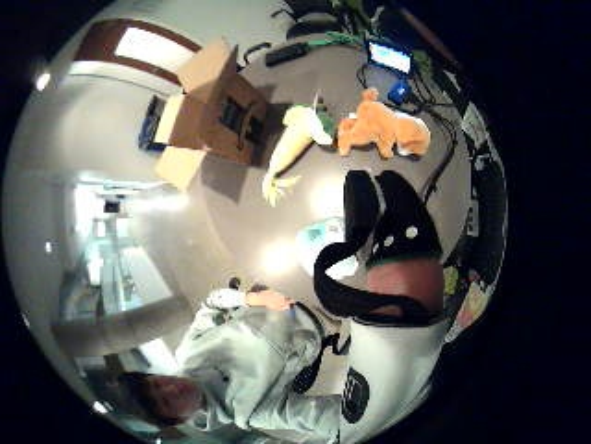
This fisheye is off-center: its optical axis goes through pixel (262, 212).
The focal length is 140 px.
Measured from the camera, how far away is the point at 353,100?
0.876 ft

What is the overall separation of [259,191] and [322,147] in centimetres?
21.0

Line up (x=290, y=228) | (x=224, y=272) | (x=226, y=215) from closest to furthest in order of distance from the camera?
1. (x=290, y=228)
2. (x=226, y=215)
3. (x=224, y=272)

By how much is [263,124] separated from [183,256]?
8.407ft

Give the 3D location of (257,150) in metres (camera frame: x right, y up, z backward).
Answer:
(-0.013, 0.191, -0.421)

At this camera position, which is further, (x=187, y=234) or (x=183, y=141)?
(x=187, y=234)

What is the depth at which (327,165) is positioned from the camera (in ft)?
1.028

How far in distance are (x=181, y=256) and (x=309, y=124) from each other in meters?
2.752

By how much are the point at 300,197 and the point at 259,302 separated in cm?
45.7

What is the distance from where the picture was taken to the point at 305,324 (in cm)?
47.9

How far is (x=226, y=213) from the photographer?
0.501 metres

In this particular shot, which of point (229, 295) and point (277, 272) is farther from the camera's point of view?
point (229, 295)

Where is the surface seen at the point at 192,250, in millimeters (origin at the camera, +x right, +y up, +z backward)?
(-1096, -610, -2099)

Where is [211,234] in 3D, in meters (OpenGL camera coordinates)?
(-0.670, -0.288, -1.832)

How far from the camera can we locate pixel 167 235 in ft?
8.845

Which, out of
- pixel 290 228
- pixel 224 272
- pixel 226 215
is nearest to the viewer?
pixel 290 228

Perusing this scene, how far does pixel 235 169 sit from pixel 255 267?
331 millimetres

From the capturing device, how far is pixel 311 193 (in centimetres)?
33.5

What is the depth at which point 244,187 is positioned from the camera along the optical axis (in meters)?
0.452

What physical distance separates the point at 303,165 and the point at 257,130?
0.596 ft

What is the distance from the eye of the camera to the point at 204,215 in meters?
1.940

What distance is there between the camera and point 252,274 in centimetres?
43.1

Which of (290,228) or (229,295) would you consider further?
(229,295)
